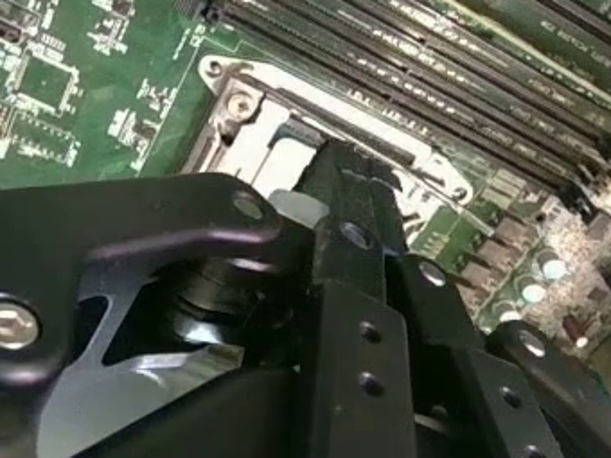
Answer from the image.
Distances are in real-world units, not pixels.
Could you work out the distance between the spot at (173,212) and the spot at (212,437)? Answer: 3.6 centimetres
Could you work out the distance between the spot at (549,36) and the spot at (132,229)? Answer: 17.3 centimetres
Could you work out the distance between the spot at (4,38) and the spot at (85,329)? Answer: 14.5 centimetres
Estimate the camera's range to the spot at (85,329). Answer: 9.2 centimetres
